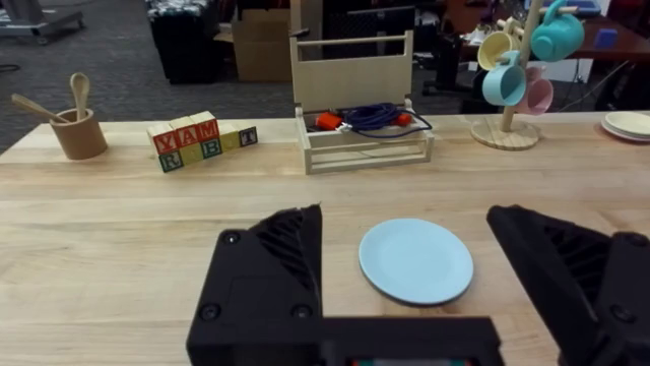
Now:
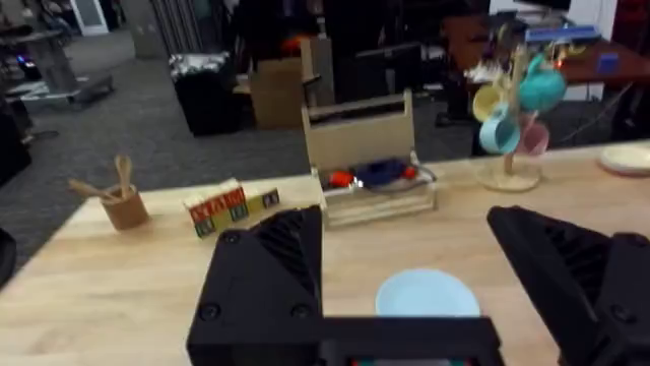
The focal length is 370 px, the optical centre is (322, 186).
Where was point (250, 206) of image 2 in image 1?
[224, 143]
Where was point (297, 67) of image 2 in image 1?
[284, 19]
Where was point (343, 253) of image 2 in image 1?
[325, 199]
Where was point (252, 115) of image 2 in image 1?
[234, 66]
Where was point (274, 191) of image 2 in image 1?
[252, 129]
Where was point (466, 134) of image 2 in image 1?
[452, 104]
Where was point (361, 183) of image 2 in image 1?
[349, 126]
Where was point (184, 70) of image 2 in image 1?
[162, 10]
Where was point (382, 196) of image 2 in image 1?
[371, 143]
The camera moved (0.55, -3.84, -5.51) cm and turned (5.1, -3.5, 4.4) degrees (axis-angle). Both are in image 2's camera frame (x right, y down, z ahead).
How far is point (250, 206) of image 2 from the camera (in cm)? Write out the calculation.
Match in image 1: (224, 143)
Lens distortion: small
With the camera's turn undone = (224, 143) rotated by (-5.1, 3.5, -4.4) degrees = (247, 183)
Parallax in y = 183 - 206 = -23 px
Pixels from centre = 183 - 186 = -3 px
Depth = (focal length · move down - pixels from centre · move ahead) / parallax = (370 · (-3.84) - (-3) · (-5.51)) / (-23) = (-1420.8 - 16.53) / (-23) = -1437.33 / (-23) = 62.5 cm
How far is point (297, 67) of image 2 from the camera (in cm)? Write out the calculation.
Match in image 1: (284, 19)
Lens distortion: small
With the camera's turn undone = (284, 19) rotated by (-5.1, 3.5, -4.4) degrees = (297, 60)
Parallax in y = 60 - 67 = -7 px, too small to triangulate
Depth by eye ≈ 313.8 cm
